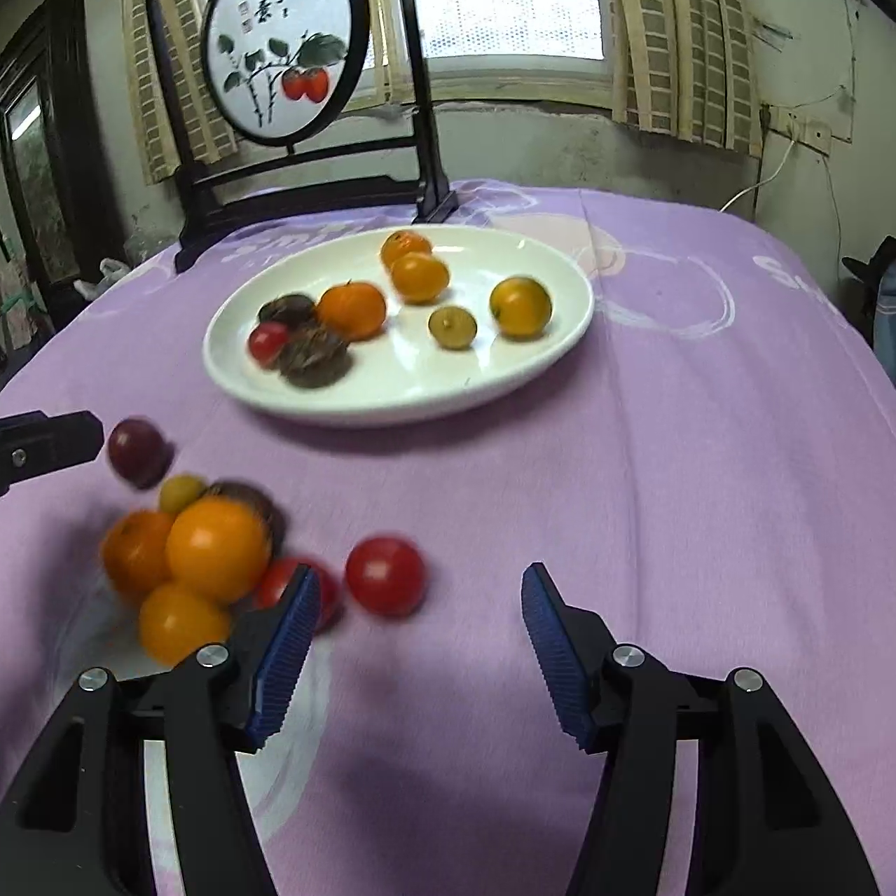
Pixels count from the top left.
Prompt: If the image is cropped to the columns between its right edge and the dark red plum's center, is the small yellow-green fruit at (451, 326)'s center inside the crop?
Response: yes

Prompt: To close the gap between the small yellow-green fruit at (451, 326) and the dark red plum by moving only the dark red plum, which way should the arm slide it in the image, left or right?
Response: right

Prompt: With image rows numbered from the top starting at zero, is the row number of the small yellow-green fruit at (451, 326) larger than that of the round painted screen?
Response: yes

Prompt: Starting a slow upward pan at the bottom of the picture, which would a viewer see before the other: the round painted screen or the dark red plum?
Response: the dark red plum

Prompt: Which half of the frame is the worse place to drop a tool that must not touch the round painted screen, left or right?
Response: left

